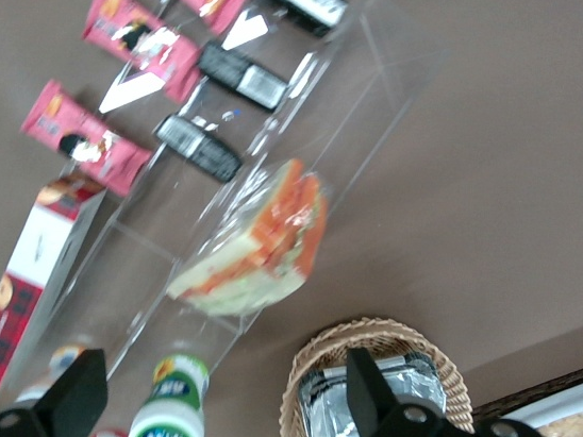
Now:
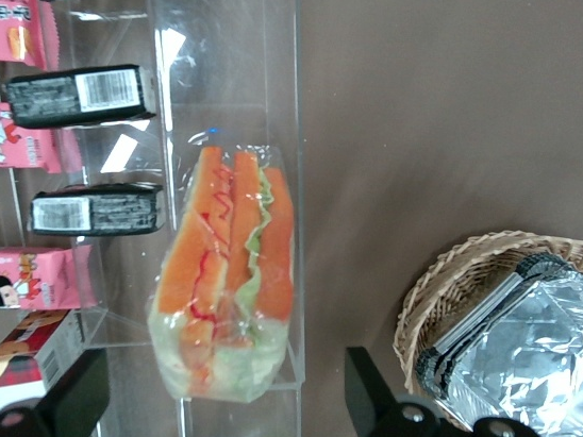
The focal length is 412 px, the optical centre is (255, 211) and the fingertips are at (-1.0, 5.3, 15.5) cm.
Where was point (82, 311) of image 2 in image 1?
[111, 194]
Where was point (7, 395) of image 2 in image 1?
[45, 215]
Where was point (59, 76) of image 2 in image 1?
[242, 59]
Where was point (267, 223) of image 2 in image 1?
[311, 227]
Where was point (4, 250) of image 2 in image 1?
[97, 121]
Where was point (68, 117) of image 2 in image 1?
[228, 84]
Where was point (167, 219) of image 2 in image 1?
[240, 181]
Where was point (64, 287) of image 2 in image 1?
[119, 172]
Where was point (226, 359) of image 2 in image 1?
[243, 283]
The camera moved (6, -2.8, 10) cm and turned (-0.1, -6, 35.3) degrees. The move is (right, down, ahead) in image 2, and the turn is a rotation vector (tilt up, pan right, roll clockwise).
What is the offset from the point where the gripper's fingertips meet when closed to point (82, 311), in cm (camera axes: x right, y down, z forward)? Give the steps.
Match in image 1: (111, 194)
Lens distortion: small
With the camera's turn undone = (111, 194) rotated by (0.1, 6, -35.3) degrees = (171, 265)
Disparity in x = 171 - 82 = 89 px
Pixels from centre = 171 - 255 = -84 px
Depth = (focal length · move right - pixels from centre · move ahead) / disparity = (412 · 6 - (-84) · 10) / 89 = (2472 - (-840)) / 89 = 3312 / 89 = 37.2 cm
Right of the camera ≈ -15.8 cm
Down from the camera ≈ 9.1 cm
Offset = (right, down, depth) - fingertips = (-15.8, 9.1, 37.2) - (-1.0, 5.3, 15.5) = (-14.8, 3.8, 21.7) cm
If I closed now, would that point be between the fingertips? no
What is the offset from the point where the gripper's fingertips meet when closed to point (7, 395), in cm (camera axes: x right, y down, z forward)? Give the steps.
Match in image 1: (45, 215)
Lens distortion: small
With the camera's turn undone = (45, 215) rotated by (0.1, 6, -35.3) degrees = (133, 317)
Disparity in x = 133 - 7 = 126 px
Pixels from centre = 133 - 255 = -122 px
Depth = (focal length · move right - pixels from centre · move ahead) / disparity = (412 · 6 - (-122) · 10) / 126 = (2472 - (-1220)) / 126 = 3692 / 126 = 29.3 cm
Right of the camera ≈ -17.9 cm
Down from the camera ≈ 13.3 cm
Offset = (right, down, depth) - fingertips = (-17.9, 13.3, 29.3) - (-1.0, 5.3, 15.5) = (-16.9, 8.0, 13.8) cm
If I closed now, would that point be between the fingertips? no
